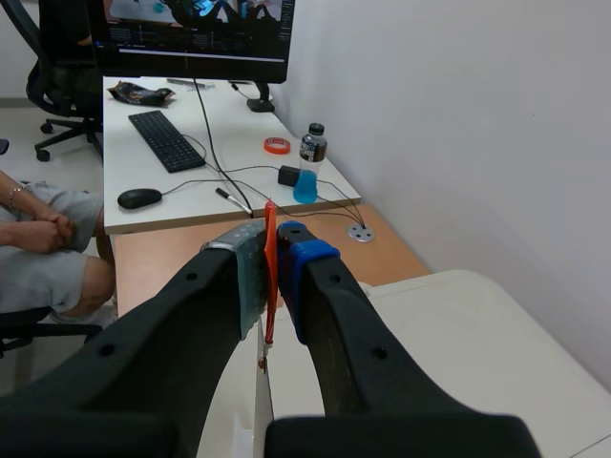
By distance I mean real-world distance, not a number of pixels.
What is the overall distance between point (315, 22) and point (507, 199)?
0.917m

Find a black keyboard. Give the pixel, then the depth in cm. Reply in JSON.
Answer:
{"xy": [165, 138], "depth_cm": 118.8}

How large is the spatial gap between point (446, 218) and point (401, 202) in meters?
0.159

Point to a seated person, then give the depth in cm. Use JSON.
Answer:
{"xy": [49, 258], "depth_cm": 95.1}

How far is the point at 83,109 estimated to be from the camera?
2.087 metres

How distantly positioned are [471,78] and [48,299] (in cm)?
112.5

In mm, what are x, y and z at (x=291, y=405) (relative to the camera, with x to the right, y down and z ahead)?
(-20, 188, 391)

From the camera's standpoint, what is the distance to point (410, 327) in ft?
1.635

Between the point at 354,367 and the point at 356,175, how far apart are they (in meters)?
1.122

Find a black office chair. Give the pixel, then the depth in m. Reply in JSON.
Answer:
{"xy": [58, 77], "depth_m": 1.941}

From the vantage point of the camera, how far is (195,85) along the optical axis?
1.598 metres

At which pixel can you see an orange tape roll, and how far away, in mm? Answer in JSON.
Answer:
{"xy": [276, 144], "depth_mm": 1285}

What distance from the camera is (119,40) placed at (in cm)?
108.9

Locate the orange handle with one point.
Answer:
(270, 286)

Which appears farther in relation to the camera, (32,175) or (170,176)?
(32,175)

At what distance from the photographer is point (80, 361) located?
61mm

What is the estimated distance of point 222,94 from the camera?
1.598m

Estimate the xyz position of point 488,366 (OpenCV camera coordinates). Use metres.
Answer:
(0.224, 0.177, 0.468)

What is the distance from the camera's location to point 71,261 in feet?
3.186

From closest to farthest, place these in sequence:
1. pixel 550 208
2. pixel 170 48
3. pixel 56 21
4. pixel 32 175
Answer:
pixel 550 208 < pixel 170 48 < pixel 56 21 < pixel 32 175

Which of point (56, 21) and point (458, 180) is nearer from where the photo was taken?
point (458, 180)

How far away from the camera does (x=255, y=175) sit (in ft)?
3.699

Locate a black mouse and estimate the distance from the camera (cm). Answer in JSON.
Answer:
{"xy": [140, 197], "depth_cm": 92.2}
